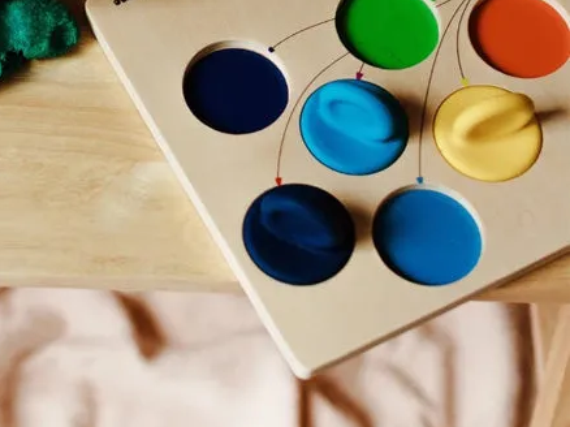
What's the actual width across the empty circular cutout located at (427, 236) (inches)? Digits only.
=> 2.3
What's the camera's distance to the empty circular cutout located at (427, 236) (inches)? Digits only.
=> 39.3
